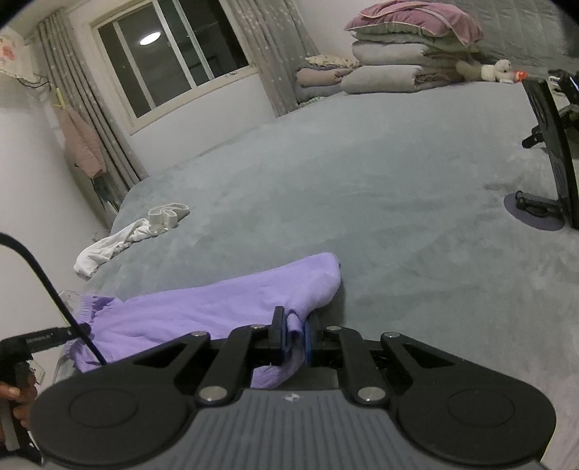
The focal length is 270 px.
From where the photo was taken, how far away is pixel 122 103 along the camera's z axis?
6.377 ft

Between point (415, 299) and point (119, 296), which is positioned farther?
point (119, 296)

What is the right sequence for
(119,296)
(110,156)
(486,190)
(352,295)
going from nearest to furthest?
(352,295)
(486,190)
(119,296)
(110,156)

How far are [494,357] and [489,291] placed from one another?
61mm

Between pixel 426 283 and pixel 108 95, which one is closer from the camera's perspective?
pixel 426 283

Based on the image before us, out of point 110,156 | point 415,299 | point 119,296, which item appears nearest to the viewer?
point 415,299

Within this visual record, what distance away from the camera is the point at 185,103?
220.5 centimetres

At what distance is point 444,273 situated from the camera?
20.9 centimetres

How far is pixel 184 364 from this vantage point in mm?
67

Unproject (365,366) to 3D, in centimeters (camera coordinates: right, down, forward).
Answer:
(2.1, 3.3, 6.9)

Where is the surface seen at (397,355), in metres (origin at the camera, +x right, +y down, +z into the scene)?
(0.032, 0.032, 0.072)

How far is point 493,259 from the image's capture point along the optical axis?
19.5 cm

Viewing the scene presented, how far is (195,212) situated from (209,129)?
2.195m

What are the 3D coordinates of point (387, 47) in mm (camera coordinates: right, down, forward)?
(506, -1073, 1057)

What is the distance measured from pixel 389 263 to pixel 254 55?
2.777 m

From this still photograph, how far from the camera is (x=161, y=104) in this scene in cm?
220.1

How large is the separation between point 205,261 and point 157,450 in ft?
1.189

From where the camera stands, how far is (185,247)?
44.8 cm

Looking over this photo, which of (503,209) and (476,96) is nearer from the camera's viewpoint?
(503,209)

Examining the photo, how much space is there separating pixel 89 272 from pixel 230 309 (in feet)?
1.584

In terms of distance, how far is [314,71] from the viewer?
81.67 inches

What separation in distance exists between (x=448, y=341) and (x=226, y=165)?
872mm

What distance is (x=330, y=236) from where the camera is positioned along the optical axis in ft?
1.056
